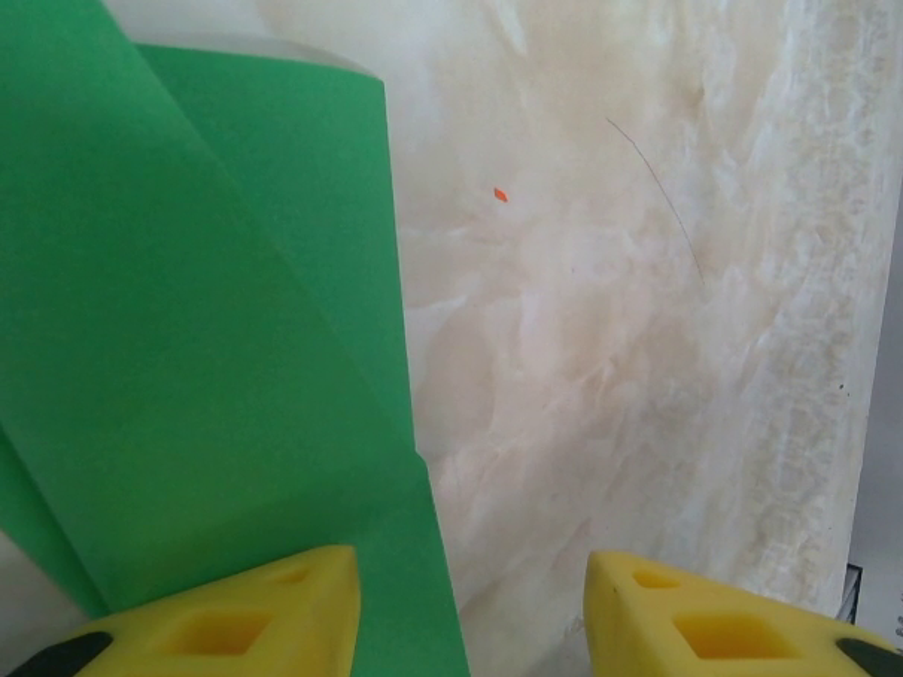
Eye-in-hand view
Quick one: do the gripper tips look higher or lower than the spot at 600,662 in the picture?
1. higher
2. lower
1.

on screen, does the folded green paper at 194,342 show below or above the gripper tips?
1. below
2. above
2.

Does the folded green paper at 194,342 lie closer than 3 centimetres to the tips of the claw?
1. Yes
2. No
2.

